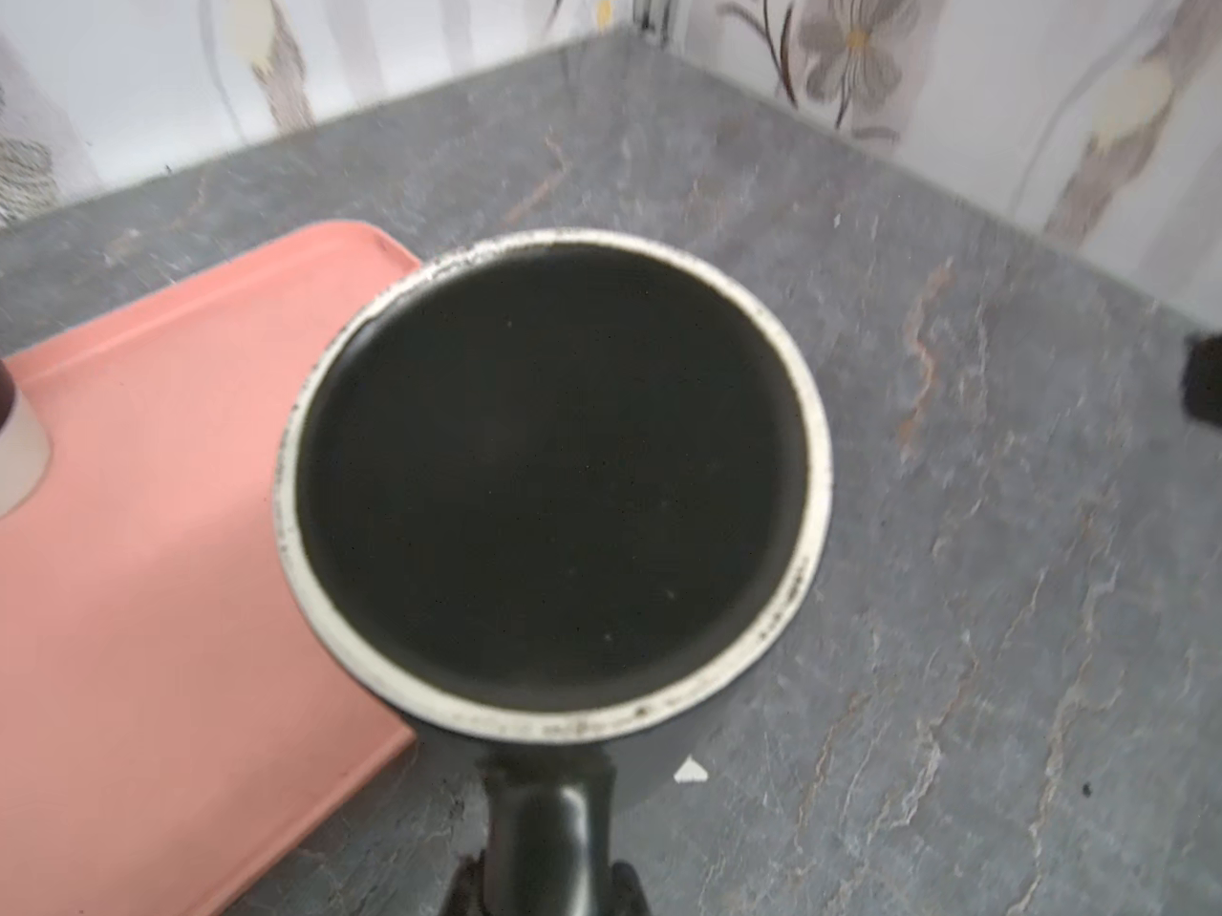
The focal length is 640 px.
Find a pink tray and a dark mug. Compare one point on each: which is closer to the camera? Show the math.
Pink tray: at (45, 724), depth: about 22.5 cm
Dark mug: at (555, 490), depth: about 8.7 cm
Comparison: 8.7 < 22.5
Answer: dark mug
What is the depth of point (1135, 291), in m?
0.399
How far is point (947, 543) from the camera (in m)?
0.288
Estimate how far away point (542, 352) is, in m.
0.095
